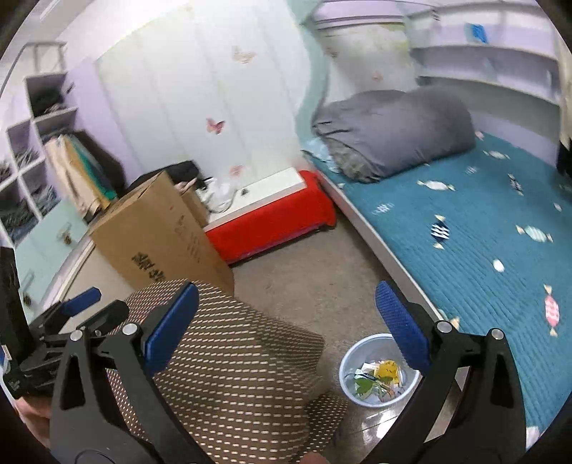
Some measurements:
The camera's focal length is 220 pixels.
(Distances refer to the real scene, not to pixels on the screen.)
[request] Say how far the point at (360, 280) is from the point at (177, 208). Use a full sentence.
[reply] The estimated distance from the point at (177, 208) to the point at (360, 280) is 99.6 cm.
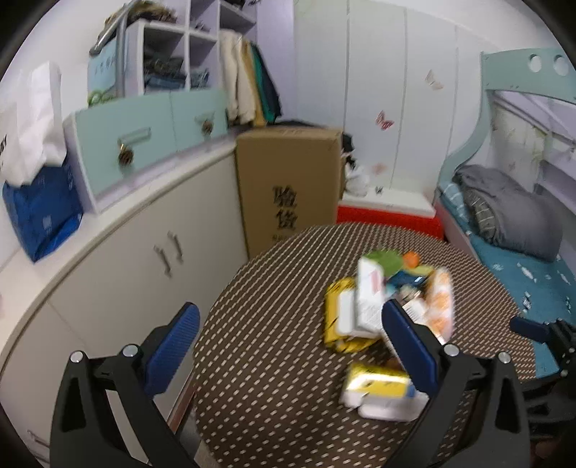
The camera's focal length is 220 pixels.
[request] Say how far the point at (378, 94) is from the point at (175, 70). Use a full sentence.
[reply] The estimated distance from the point at (175, 70) to the point at (378, 94) is 120.5 cm.
